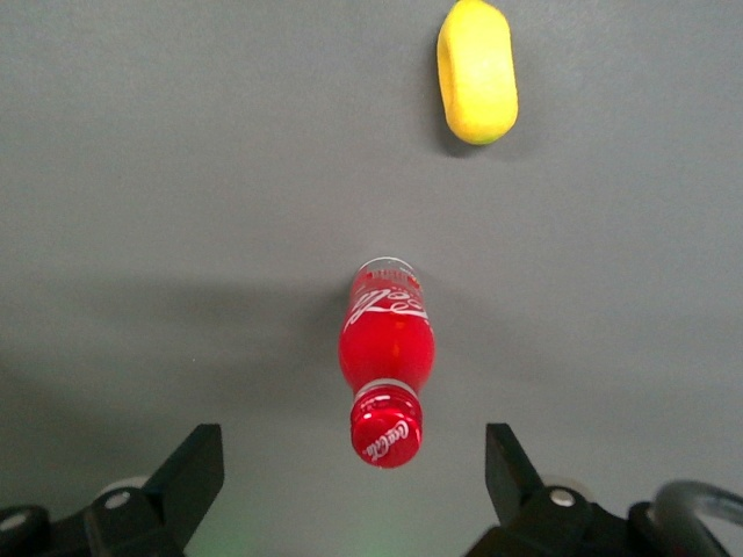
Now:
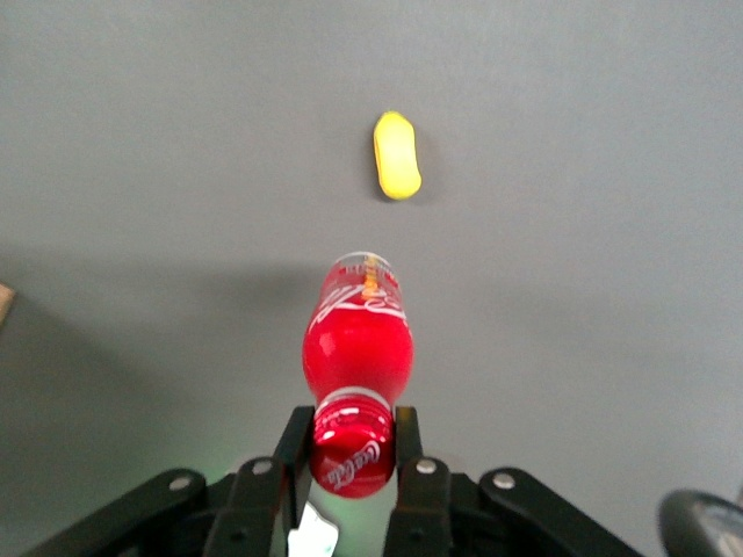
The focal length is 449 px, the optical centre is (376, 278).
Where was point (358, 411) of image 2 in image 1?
moved
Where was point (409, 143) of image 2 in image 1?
[501, 39]
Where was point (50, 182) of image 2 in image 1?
out of view
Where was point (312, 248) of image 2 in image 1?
[341, 232]
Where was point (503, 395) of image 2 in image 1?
[629, 454]
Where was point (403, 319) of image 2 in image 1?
moved
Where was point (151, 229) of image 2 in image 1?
[100, 205]
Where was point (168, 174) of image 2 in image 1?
[122, 119]
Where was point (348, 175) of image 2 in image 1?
[397, 114]
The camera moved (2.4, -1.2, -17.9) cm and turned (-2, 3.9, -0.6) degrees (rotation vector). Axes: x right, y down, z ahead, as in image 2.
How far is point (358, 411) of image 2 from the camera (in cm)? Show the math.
In image 1: it moved, so can't triangulate
Depth: about 13.4 cm
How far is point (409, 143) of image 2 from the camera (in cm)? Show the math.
In image 1: (501, 39)
Lens distortion: small
With the camera's turn undone = (501, 39) rotated by (2, -3.9, 0.6) degrees = (473, 24)
Disparity in y = 24 - 143 = -119 px
Pixels from centre = 24 - 278 = -254 px
Depth = (focal length * move down - pixels from centre * move ahead) / disparity = (449 * (-1.2) - (-254) * (-17.9)) / (-119) = (-538.8 - 4546.6) / (-119) = -5085.4 / (-119) = 42.7 cm
